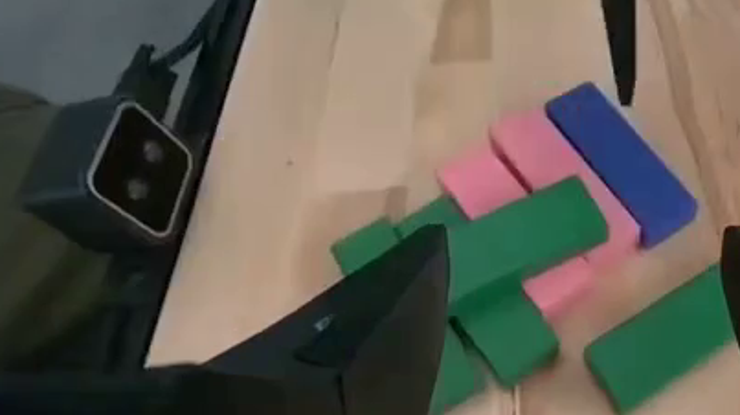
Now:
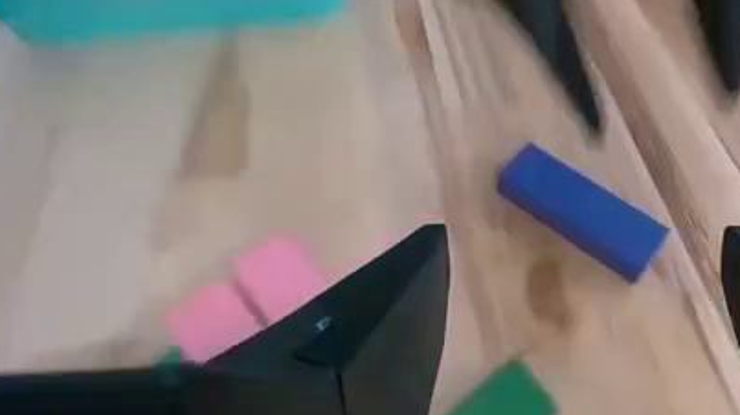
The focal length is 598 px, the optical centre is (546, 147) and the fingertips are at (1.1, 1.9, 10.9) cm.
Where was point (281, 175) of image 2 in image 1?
[522, 63]
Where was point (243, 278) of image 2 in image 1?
[500, 145]
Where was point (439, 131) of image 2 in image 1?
[668, 36]
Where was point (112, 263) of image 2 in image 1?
[386, 126]
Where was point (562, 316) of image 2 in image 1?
out of view
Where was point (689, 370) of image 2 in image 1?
out of view
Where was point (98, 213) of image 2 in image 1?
[371, 84]
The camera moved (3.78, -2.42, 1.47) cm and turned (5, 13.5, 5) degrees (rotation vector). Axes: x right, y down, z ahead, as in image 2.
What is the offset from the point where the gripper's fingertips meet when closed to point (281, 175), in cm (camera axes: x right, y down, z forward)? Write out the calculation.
Match in image 1: (522, 63)
Lens distortion: small
Without the rotation = (522, 63) rotated by (-5, -13.5, -5) degrees = (372, 122)
Disparity in x = 372 - 281 = 91 px
Pixels from centre = 372 - 546 = -174 px
Depth = (focal length × move right - pixels from centre × move ahead) / disparity = (598 × 3.78 - (-174) × 1.47) / 91 = (2260.44 - (-255.78)) / 91 = 2516.22 / 91 = 27.7 cm
Right of the camera = (x - centre x) × depth / focal length = (281 - 546) × 27.7 / 598 = -12.3 cm
Down from the camera = (y - centre y) × depth / focal length = (175 - 147) × 27.7 / 598 = 1.3 cm
From the fingertips = (right, down, depth) - fingertips = (-12.3, 1.3, 27.7) - (1.1, 1.9, 10.9) = (-13.4, -0.6, 16.8) cm
Between the fingers? no
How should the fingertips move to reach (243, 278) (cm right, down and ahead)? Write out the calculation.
Match in image 1: (500, 145)
Lens distortion: small
Without the rotation = (500, 145) rotated by (-5, -13.5, -5) degrees = (355, 209)
Disparity in x = 355 - 243 = 112 px
Pixels from centre = 355 - 546 = -191 px
Depth = (focal length × move right - pixels from centre × move ahead) / disparity = (598 × 3.78 - (-191) × 1.47) / 112 = (2260.44 - (-280.77)) / 112 = 2541.21 / 112 = 22.7 cm
Right of the camera = (x - centre x) × depth / focal length = (243 - 546) × 22.7 / 598 = -11.5 cm
Down from the camera = (y - centre y) × depth / focal length = (278 - 147) × 22.7 / 598 = 5.0 cm
From the fingertips = (right, down, depth) - fingertips = (-11.5, 5.0, 22.7) - (1.1, 1.9, 10.9) = (-12.6, 3.1, 11.8) cm
Between the fingers? no
